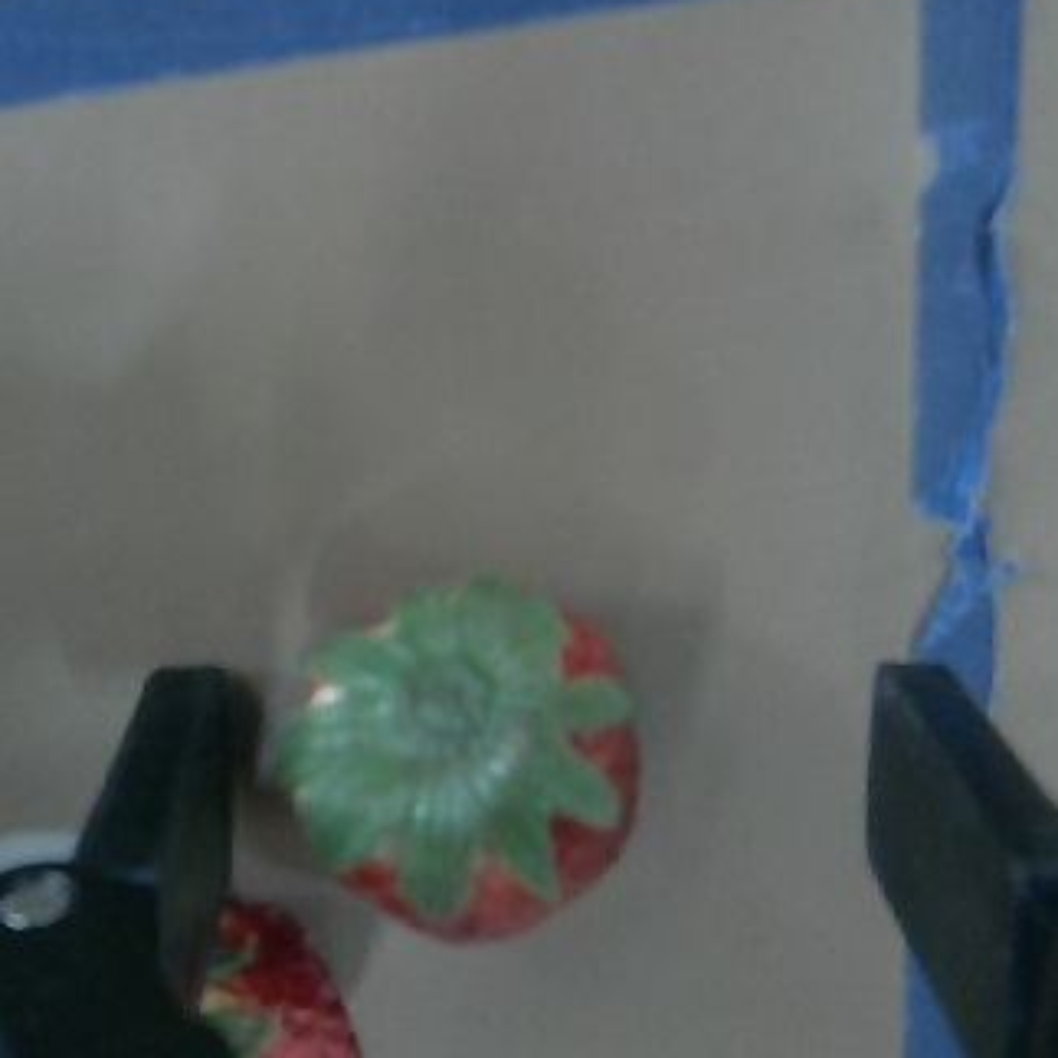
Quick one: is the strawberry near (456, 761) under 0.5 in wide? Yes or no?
no
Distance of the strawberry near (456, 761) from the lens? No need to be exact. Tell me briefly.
Somewhere near 5 in.
